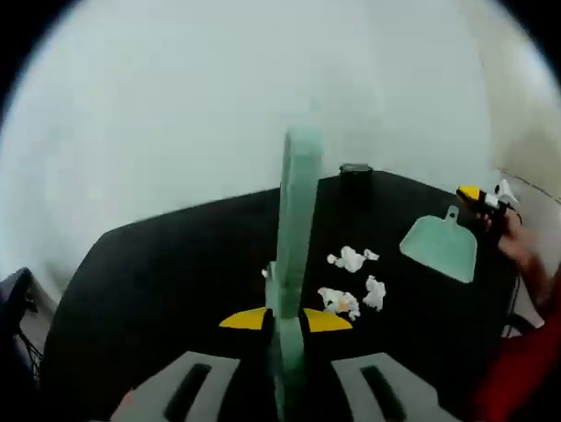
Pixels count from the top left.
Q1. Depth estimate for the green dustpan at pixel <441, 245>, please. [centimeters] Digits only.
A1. 24.5

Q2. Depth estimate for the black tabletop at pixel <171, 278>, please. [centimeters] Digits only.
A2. 25.7

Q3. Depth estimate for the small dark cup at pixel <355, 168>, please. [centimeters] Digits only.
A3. 43.6

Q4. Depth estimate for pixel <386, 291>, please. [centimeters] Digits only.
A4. 20.1

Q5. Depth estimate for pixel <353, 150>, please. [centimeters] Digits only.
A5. 75.2

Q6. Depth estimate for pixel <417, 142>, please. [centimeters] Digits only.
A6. 61.9

